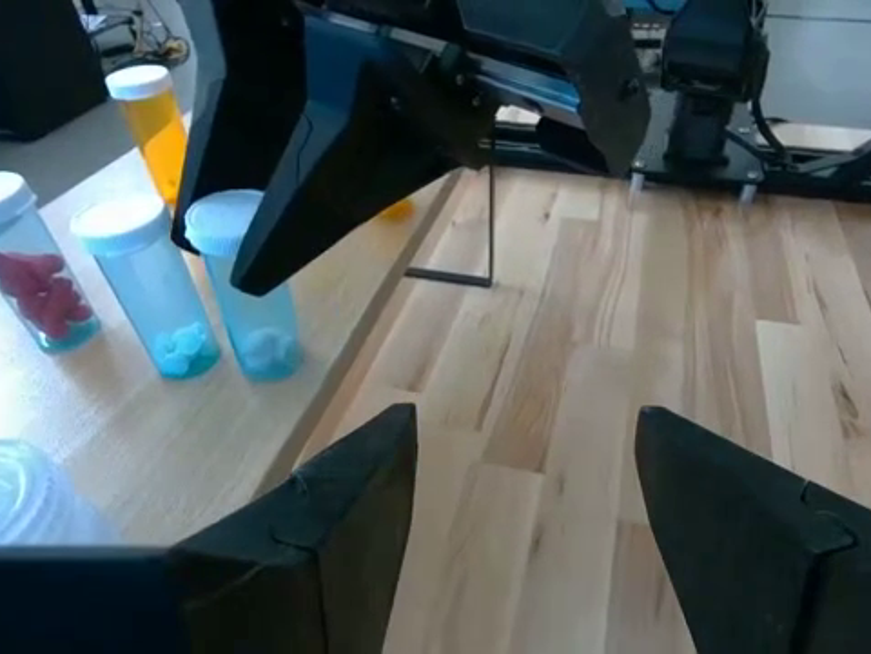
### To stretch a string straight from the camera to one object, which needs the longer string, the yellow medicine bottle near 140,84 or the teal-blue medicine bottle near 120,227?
the yellow medicine bottle

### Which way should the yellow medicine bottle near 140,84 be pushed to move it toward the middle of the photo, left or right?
right

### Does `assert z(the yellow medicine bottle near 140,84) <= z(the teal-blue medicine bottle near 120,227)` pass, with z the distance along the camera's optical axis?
no

